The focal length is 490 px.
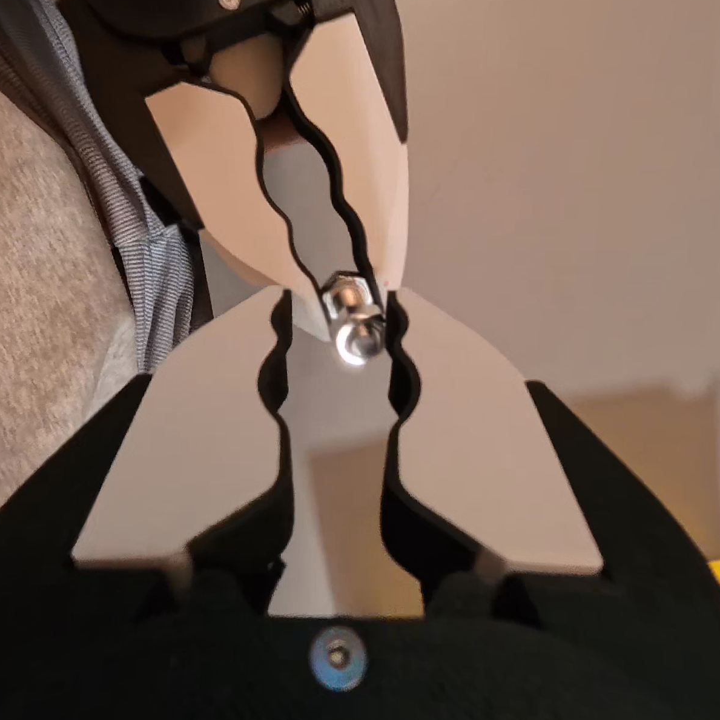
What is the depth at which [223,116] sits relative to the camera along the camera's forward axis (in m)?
0.140

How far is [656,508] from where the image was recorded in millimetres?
75

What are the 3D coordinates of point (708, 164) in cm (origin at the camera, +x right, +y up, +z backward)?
(21.8, 12.5, -30.6)

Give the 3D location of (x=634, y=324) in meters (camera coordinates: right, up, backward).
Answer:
(0.181, 0.026, -0.329)

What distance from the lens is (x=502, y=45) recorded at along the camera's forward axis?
27.0 centimetres

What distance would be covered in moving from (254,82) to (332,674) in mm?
171

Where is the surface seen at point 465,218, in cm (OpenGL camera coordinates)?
(6.4, 8.9, -29.5)

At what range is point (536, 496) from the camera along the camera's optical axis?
0.249 feet

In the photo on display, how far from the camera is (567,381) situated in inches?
13.14

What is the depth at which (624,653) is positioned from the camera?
0.059 m

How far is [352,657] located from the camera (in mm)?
55

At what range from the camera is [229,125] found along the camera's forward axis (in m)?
0.141

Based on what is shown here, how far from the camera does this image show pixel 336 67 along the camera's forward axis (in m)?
0.142
